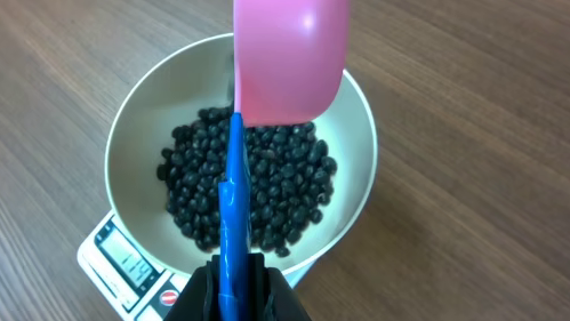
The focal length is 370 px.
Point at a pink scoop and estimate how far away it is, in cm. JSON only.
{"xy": [290, 0], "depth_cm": 10.9}
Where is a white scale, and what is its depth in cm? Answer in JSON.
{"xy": [141, 287], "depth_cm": 28.7}
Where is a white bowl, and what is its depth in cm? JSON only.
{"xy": [183, 87], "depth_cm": 28.2}
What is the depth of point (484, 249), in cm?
27.1
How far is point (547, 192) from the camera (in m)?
0.278
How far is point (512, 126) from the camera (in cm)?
30.3
